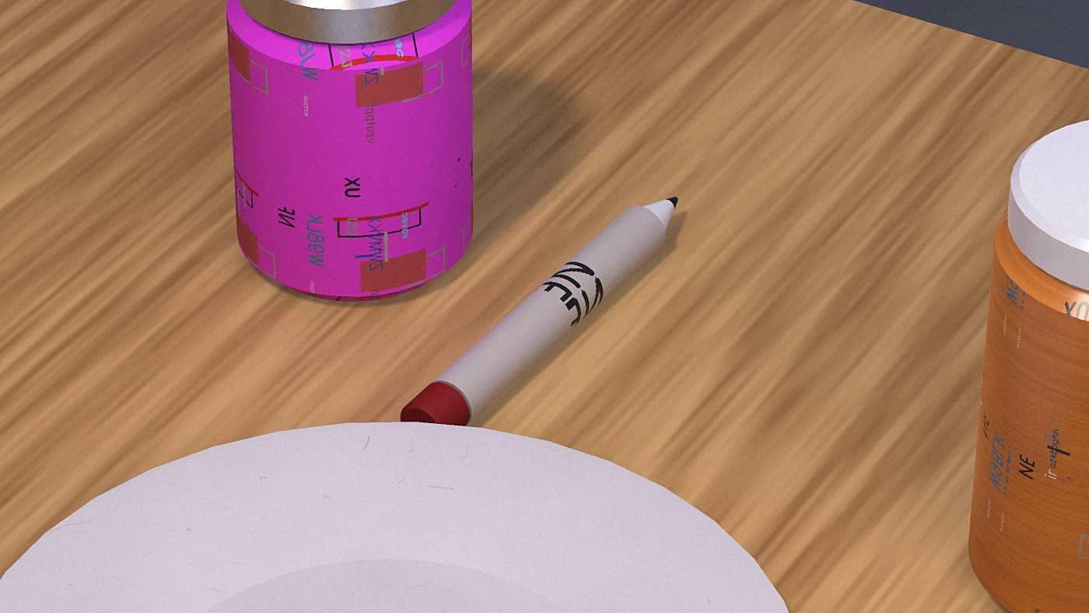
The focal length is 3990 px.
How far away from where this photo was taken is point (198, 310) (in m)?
1.16

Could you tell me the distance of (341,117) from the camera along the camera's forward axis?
3.677 ft

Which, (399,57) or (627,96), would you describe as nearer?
(399,57)

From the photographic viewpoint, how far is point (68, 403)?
112.4 centimetres

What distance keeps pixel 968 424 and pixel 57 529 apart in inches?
10.13

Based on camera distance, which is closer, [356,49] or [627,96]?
[356,49]

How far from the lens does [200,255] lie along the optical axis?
1.18 meters

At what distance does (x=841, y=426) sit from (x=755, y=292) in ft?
0.22

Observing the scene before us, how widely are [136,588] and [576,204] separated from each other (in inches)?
8.95

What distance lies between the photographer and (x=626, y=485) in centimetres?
107.1

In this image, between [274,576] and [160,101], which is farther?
[160,101]

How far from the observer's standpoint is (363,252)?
114.8 centimetres

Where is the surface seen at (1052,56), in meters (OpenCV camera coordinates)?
(0.364, -0.179, 2.851)

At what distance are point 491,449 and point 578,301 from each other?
77 millimetres

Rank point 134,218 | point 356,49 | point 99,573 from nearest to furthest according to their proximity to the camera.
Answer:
1. point 99,573
2. point 356,49
3. point 134,218

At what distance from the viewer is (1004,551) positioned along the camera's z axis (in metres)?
1.03

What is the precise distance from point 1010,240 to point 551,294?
18.3 centimetres

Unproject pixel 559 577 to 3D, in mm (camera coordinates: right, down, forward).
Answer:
(4, 72, 1052)

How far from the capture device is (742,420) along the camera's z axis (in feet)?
3.67

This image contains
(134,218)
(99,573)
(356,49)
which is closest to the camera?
(99,573)

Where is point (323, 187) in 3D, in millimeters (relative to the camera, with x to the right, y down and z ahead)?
(-63, -34, 1136)

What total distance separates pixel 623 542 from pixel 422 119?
0.15m

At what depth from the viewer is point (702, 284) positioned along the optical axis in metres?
1.17
